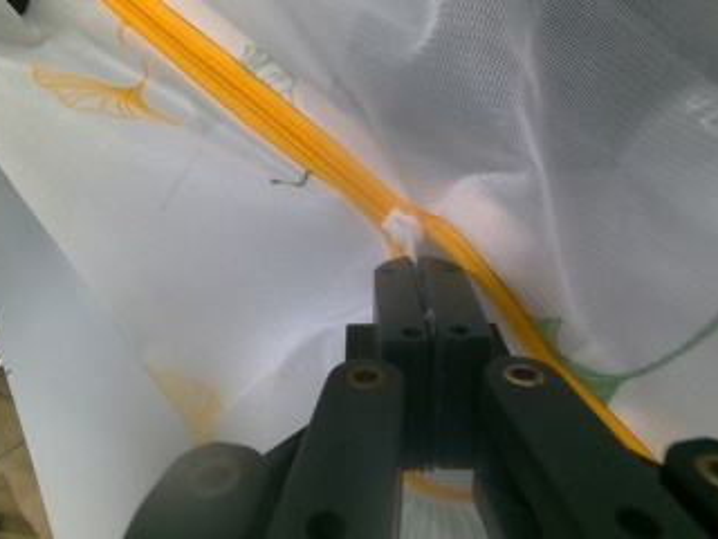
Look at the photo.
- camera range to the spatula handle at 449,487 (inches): Spatula handle not found
